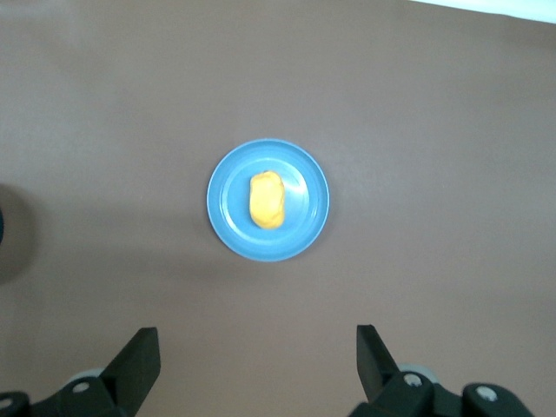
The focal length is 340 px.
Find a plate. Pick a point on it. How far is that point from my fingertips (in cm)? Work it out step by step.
Where the fingertips would meet: at (257, 332), depth ≈ 16.4 cm
Plate: at (307, 195), depth ≈ 56.2 cm
Forward = object depth - fingertip depth = 56.2 - 16.4 = 39.8 cm
Right of the fingertips ≈ 5.7 cm
Down from the fingertips ≈ -8.3 cm
Distance = sqrt(forward^2 + right^2 + down^2) = sqrt(39.8^2 + 5.7^2 + (-8.3)^2) = 41.1 cm
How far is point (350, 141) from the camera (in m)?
0.568
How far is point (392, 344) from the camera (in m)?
0.584
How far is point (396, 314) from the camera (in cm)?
58.3
